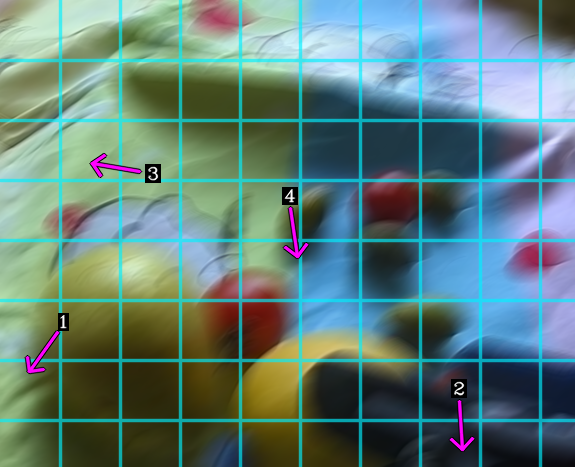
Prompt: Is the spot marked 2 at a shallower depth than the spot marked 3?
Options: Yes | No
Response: Yes

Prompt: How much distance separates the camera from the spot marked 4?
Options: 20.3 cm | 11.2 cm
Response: 20.3 cm

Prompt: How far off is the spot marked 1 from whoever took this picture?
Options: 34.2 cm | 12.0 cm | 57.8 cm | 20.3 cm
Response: 12.0 cm

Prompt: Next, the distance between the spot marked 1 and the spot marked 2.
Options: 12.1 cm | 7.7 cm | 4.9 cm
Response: 12.1 cm

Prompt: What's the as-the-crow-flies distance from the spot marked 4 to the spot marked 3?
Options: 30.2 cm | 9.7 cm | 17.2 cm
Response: 9.7 cm

